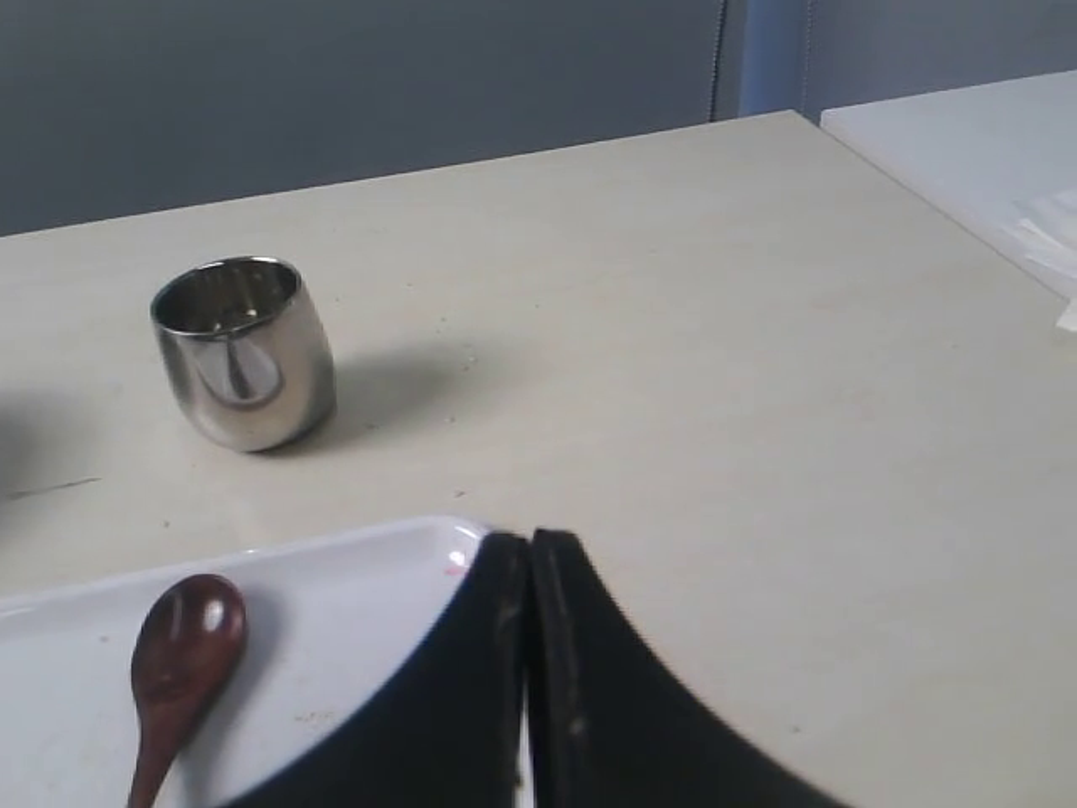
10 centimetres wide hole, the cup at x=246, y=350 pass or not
yep

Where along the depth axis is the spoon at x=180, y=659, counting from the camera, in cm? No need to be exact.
I'd say 29 centimetres.

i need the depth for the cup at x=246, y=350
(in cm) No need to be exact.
Somewhere near 36 centimetres.

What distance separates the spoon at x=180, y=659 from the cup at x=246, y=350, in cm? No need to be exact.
I get 13 centimetres.

